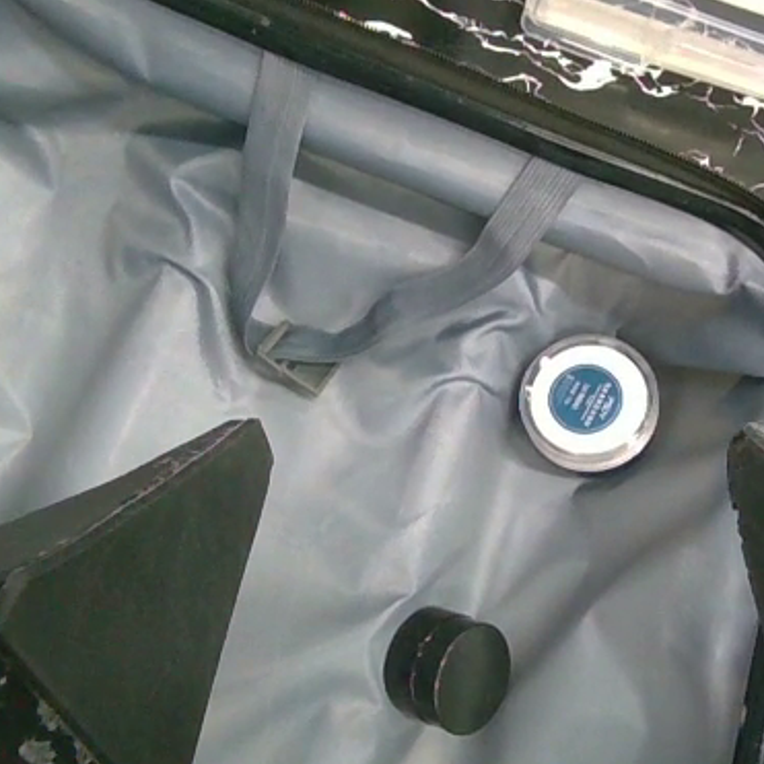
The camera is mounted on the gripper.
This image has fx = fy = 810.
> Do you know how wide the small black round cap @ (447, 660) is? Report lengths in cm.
5 cm.
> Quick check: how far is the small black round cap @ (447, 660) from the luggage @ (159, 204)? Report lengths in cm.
24 cm.
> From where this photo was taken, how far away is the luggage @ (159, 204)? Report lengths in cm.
36 cm.
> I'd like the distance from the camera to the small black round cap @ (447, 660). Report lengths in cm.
32 cm.
